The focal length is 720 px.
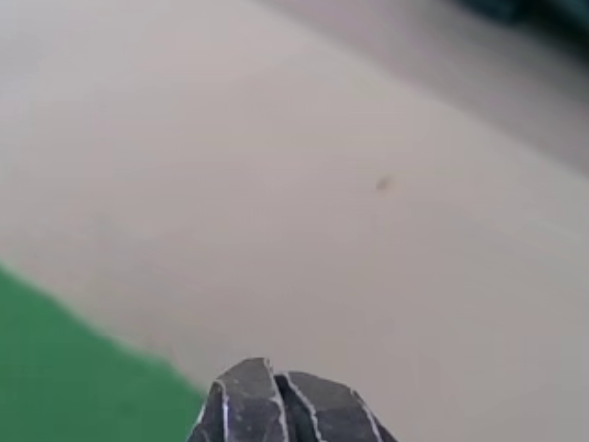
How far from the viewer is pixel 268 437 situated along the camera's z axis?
2.74 inches

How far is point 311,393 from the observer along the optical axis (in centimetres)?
7.9

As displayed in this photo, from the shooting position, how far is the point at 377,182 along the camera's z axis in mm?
232

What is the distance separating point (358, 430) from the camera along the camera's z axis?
0.072 metres

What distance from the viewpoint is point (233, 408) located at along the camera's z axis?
74 mm

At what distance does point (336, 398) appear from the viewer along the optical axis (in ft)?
0.256
